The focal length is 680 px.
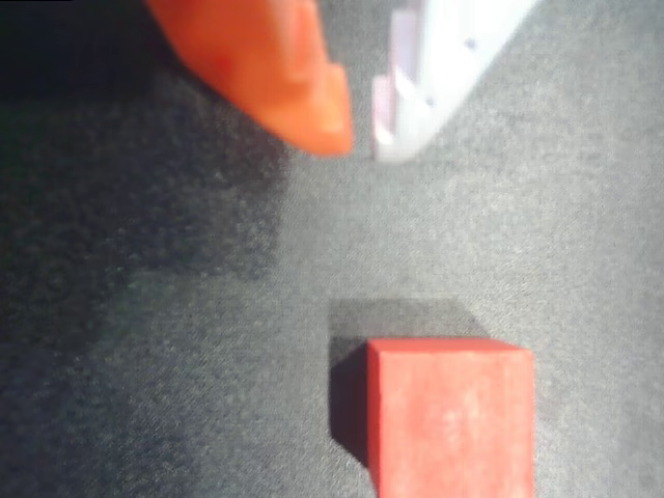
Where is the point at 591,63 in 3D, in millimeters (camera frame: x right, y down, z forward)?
(38, -29, 106)

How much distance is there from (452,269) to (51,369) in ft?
0.19

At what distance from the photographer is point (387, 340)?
9.5 centimetres

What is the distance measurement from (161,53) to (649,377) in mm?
89

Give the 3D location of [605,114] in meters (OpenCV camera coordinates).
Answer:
(0.040, -0.021, 0.105)

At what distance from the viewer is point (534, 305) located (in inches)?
3.99

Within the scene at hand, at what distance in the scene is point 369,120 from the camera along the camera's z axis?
0.10 metres

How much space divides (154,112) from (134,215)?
15 millimetres

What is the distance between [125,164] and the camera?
0.10 m

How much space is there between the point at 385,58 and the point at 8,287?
0.06 m

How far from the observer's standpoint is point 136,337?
9.3cm

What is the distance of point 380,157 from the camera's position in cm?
10.0

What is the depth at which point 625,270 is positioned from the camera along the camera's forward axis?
0.341 feet

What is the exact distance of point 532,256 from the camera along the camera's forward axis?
0.10 m
